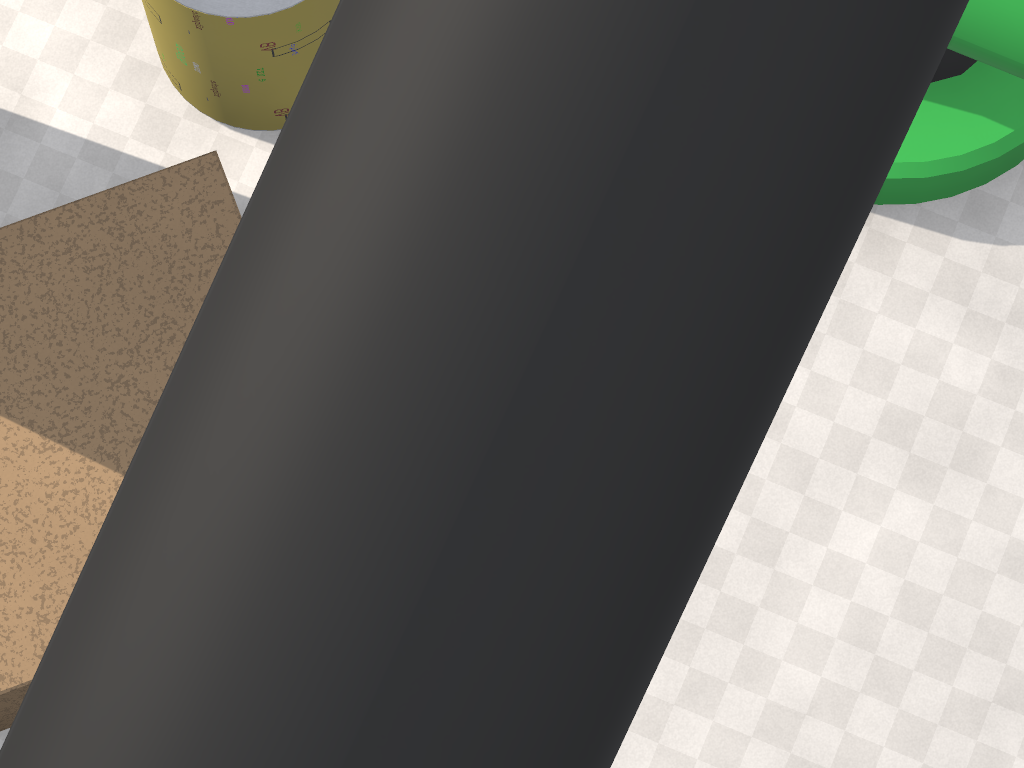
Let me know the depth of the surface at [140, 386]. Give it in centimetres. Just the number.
93.5
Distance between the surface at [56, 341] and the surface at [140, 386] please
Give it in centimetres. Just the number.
3.0
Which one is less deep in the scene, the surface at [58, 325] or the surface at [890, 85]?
surface at [890, 85]
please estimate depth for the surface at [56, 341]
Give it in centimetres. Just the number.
93.8
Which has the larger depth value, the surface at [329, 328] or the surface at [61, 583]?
surface at [61, 583]
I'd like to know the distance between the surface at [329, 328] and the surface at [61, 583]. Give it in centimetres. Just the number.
52.7
